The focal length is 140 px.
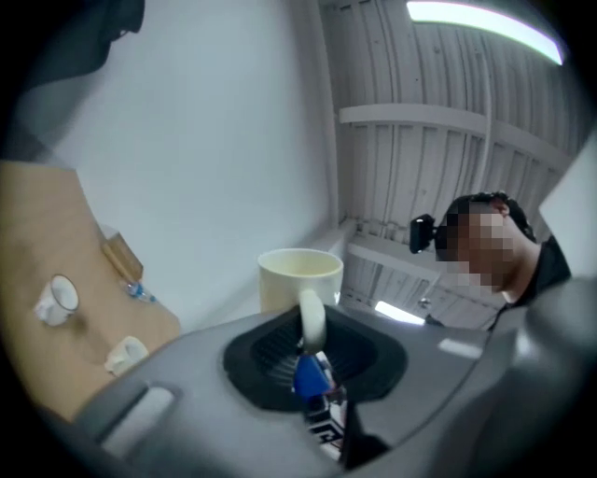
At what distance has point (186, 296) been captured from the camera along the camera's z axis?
27.99 inches

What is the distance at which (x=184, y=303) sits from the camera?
70.5 centimetres

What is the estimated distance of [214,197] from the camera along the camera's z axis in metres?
0.723

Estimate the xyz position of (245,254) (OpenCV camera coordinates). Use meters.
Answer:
(-0.423, 0.122, 1.007)

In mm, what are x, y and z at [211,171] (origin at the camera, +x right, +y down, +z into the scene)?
(-507, -373, 661)

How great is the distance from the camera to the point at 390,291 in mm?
2290

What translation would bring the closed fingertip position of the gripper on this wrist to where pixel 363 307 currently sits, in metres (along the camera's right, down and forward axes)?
(1.453, 1.613, 2.903)

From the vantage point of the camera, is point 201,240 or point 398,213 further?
point 398,213

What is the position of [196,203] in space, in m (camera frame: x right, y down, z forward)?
(-0.583, -0.189, 0.657)

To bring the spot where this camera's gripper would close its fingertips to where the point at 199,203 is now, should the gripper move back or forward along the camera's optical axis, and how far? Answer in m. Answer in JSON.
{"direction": "forward", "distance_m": 0.558}

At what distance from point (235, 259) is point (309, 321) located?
3.260 ft

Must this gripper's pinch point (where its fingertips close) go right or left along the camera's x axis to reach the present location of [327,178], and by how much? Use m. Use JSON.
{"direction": "right", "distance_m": 0.281}

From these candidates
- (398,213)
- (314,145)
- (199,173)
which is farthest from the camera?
(398,213)

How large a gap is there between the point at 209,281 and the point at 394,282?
2621 mm

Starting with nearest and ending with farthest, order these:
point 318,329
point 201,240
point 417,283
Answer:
point 318,329 < point 201,240 < point 417,283

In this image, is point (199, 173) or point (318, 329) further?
point (199, 173)

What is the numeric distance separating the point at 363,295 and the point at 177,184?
342.7cm

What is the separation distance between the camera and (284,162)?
40.11 inches

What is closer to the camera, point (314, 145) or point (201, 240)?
point (201, 240)

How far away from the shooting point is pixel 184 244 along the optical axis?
0.657m

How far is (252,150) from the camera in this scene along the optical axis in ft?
2.611

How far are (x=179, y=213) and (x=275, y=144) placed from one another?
775 millimetres

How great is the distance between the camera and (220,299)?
91.9 centimetres

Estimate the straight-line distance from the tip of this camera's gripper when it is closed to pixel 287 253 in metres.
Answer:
0.055

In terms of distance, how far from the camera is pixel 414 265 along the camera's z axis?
144.1 cm

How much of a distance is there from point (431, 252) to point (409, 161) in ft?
3.986

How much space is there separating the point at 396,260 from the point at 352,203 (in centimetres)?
97.8
